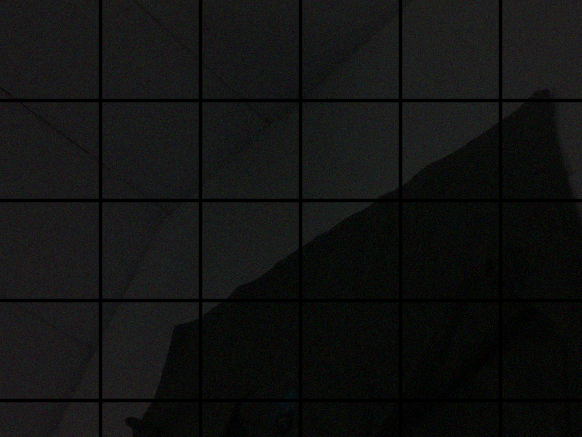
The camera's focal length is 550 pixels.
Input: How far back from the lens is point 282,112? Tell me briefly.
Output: 104.7 cm.
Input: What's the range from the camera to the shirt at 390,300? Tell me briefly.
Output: It's roughly 41.8 cm from the lens.
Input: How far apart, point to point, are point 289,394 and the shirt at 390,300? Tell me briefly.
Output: Estimated: 11.3 cm.
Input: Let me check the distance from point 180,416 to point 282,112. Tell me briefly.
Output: Estimated: 63.0 cm.
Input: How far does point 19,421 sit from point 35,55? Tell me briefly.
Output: Just about 66.3 cm.
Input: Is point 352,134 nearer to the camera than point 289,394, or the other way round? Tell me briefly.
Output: Point 289,394, it seems.
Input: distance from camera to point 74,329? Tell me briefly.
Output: About 102.8 cm.
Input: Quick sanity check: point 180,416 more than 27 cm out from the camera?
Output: Yes
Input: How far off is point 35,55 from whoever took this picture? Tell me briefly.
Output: Roughly 106.3 cm.
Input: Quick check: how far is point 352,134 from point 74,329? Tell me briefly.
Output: Somewhere around 66.0 cm.
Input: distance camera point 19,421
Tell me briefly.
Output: 89.7 cm, roughly.
